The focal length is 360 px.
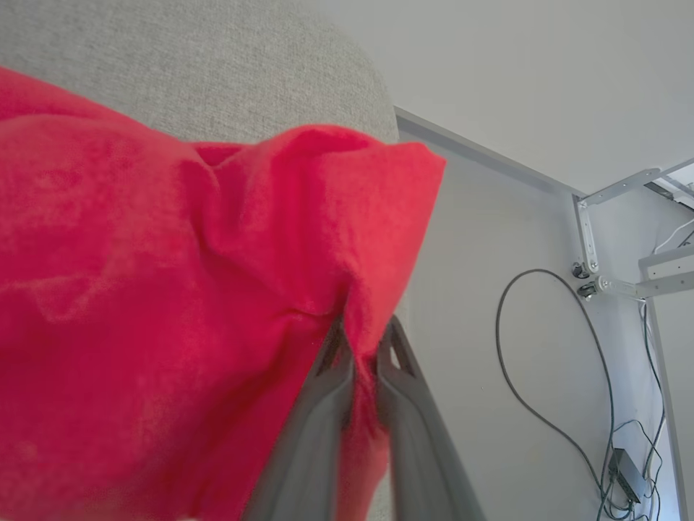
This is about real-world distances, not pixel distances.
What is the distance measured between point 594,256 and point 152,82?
39.46 inches

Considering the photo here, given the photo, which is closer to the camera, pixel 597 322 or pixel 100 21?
pixel 100 21

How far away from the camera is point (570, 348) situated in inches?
29.96

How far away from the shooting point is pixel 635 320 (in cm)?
90.7

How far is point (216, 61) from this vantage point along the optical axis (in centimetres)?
23.3

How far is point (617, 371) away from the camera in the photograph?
2.653ft

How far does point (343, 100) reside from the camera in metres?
0.289

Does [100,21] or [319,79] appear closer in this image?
[100,21]

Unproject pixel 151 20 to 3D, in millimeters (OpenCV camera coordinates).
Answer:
(-119, -146, 217)

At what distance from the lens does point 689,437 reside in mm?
679

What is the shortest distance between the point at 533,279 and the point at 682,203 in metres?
0.905

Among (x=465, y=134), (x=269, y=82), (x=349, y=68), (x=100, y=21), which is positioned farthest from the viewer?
(x=465, y=134)

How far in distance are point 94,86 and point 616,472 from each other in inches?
40.15

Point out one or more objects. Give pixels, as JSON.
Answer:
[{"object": "dark cable", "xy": [549, 362]}, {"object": "garment", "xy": [115, 289]}]

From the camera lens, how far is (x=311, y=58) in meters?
0.289

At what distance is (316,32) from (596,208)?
0.972 m

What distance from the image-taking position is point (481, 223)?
2.460ft

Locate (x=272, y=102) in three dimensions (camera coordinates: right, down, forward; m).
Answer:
(-0.051, -0.107, 0.245)
